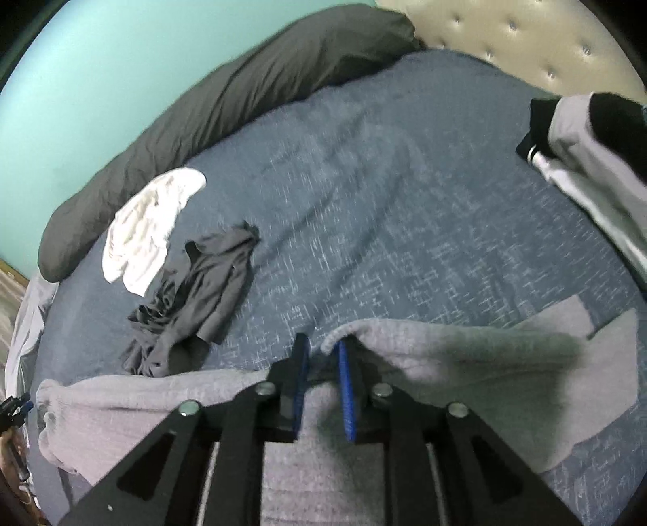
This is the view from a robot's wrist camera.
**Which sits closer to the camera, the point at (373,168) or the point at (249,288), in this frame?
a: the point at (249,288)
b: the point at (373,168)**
a: the point at (249,288)

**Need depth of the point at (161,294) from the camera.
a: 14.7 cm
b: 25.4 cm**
b: 25.4 cm

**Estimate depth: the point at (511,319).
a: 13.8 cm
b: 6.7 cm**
a: 13.8 cm

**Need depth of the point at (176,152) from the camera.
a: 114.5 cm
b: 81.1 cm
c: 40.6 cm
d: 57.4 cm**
d: 57.4 cm

